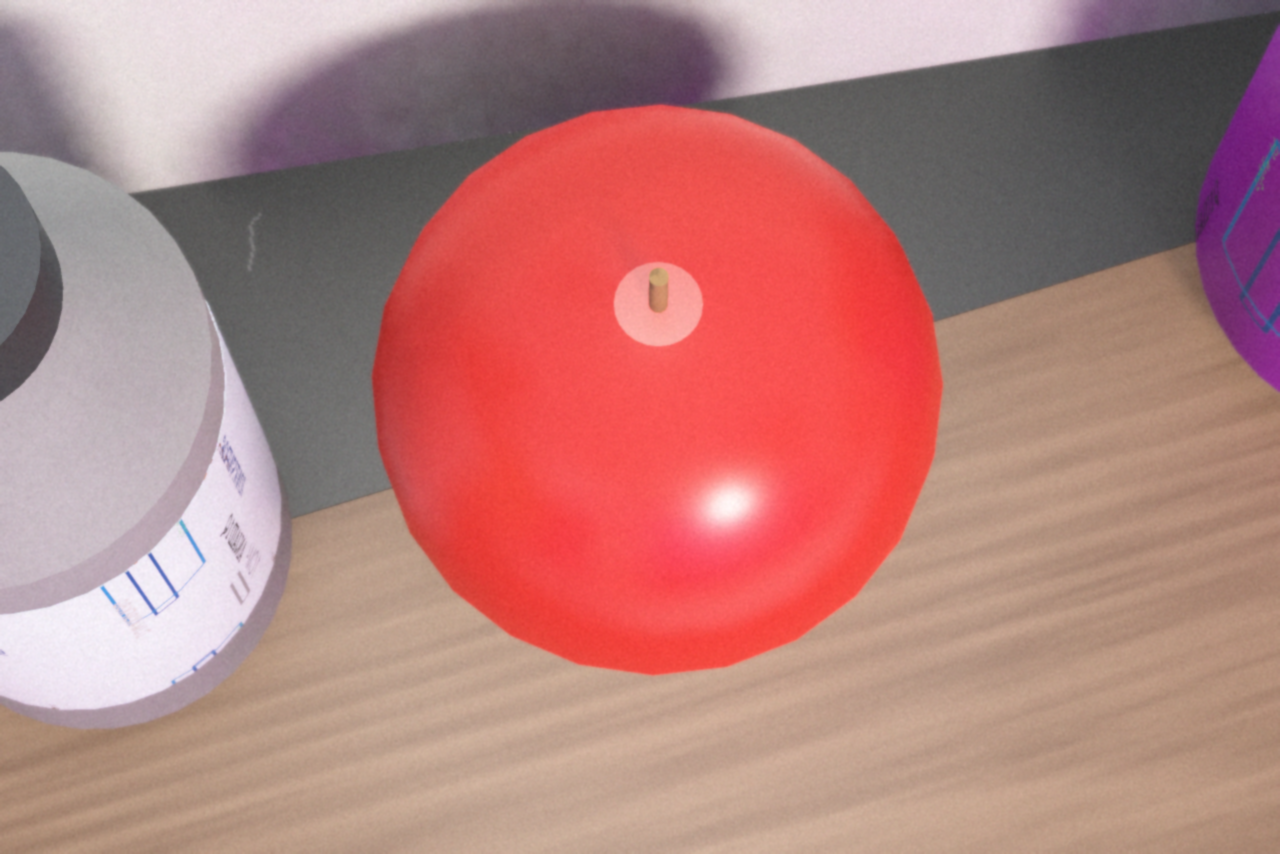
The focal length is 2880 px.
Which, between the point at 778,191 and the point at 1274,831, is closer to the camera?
the point at 778,191

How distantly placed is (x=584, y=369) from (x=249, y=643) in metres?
0.087

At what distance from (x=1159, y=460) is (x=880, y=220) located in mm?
73

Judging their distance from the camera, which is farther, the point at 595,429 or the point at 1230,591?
the point at 1230,591

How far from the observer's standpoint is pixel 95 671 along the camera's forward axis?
1.285 ft

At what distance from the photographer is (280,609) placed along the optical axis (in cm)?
43.3

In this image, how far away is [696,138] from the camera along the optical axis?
384mm

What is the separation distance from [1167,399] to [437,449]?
126 millimetres

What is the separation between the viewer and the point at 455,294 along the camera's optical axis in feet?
1.240

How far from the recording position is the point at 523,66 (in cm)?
43.2

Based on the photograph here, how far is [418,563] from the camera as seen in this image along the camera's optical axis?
43.5 centimetres

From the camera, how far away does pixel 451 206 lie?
0.392 m

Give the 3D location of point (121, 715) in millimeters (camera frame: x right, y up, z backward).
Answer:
(-76, -42, -420)

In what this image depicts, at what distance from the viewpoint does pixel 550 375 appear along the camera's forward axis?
368mm

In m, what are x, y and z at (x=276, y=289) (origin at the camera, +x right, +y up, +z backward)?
(-0.056, 0.021, -0.447)

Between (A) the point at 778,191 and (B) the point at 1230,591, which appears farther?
(B) the point at 1230,591

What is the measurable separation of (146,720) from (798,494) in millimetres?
113

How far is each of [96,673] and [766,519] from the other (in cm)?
9.5

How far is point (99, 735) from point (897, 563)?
122 millimetres

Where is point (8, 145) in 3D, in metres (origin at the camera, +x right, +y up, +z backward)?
(-0.094, 0.042, -0.427)

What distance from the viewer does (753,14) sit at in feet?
1.404
